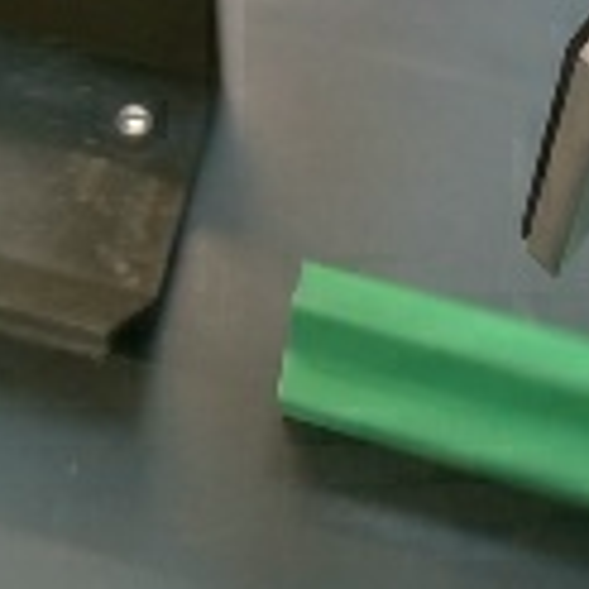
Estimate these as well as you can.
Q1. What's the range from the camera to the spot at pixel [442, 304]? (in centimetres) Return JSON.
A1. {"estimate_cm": 21.9}

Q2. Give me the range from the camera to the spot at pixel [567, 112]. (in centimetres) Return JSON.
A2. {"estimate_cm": 11.0}

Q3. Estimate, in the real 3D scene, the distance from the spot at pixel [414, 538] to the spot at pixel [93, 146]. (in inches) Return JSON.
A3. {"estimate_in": 5.6}

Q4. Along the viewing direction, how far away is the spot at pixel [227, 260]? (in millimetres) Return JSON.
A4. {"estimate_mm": 248}

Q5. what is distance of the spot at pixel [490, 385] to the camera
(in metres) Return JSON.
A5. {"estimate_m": 0.204}

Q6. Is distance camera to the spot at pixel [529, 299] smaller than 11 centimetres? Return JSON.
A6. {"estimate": false}

